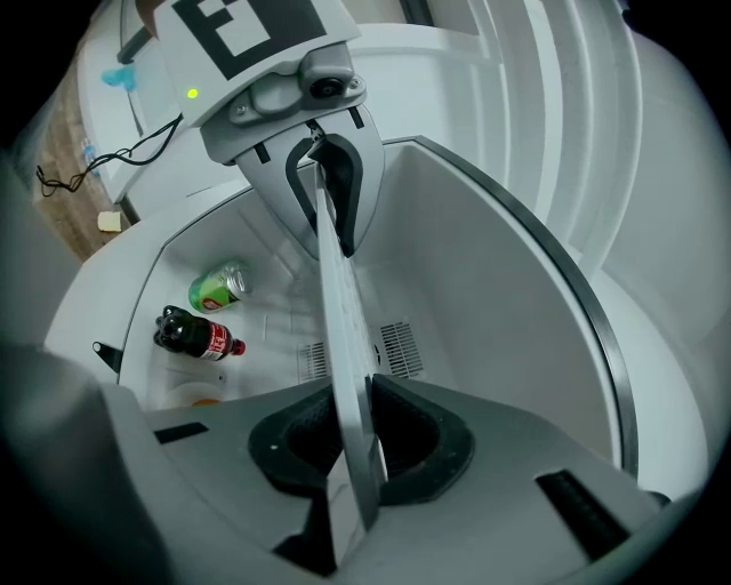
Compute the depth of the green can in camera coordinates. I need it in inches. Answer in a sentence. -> Seen from the camera, the green can lies at a depth of 8.1 inches.
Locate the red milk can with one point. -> There isn't a red milk can in this view.
